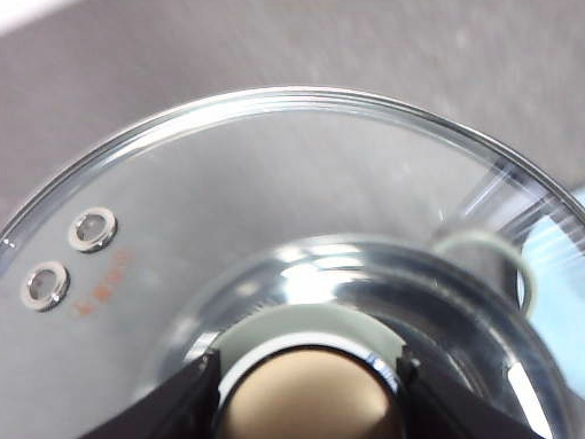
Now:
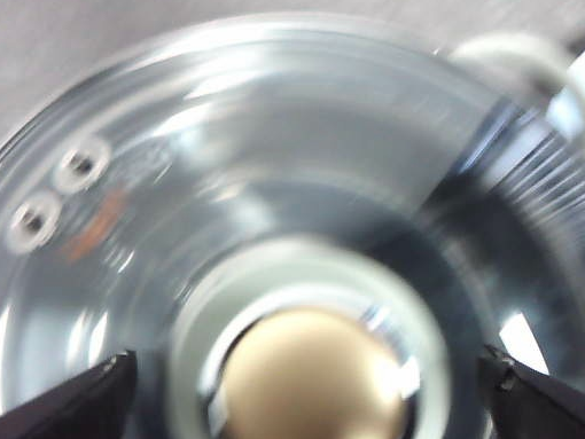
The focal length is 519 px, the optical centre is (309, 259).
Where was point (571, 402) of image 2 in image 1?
on the gripper
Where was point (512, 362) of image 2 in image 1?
on the gripper
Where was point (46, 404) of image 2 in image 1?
on the gripper
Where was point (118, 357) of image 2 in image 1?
on the gripper
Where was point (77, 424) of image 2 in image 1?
on the gripper
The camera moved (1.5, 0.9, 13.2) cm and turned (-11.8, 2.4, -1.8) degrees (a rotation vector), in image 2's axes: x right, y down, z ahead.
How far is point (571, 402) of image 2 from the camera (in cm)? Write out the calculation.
In image 1: it moves with the camera, so can't triangulate
Depth by eye ≈ 10.0 cm
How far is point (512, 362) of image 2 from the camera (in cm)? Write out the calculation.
In image 1: it moves with the camera, so can't triangulate
Depth by eye ≈ 11.9 cm
